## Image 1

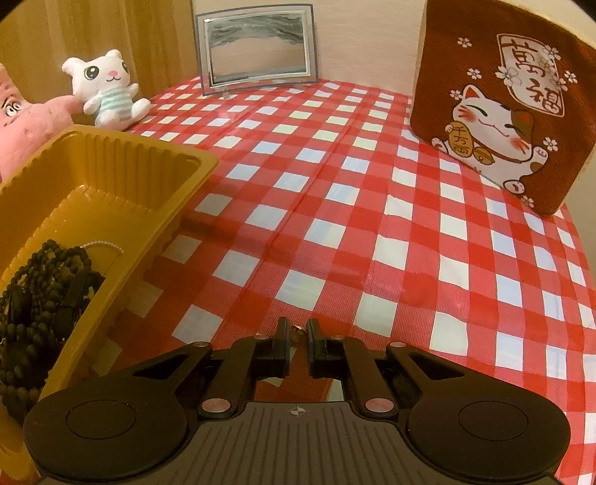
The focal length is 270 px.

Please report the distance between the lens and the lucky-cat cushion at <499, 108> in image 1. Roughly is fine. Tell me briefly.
Around 8 inches.
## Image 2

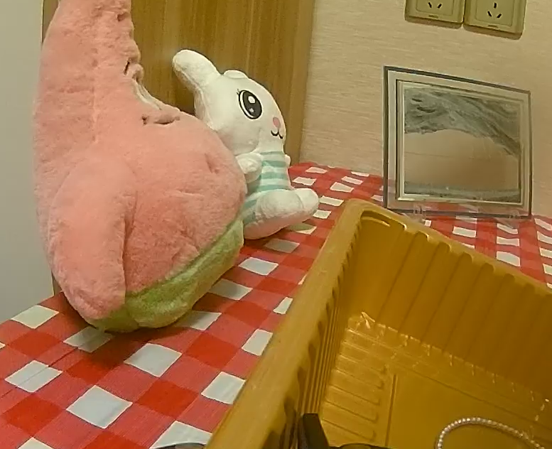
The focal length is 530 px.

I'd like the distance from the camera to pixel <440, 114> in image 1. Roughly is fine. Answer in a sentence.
The depth is 11 inches.
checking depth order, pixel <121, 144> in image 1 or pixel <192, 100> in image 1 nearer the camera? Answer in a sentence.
Pixel <121, 144> in image 1 sits closer.
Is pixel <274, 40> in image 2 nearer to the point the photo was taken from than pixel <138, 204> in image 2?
No.
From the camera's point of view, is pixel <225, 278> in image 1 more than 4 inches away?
Yes.
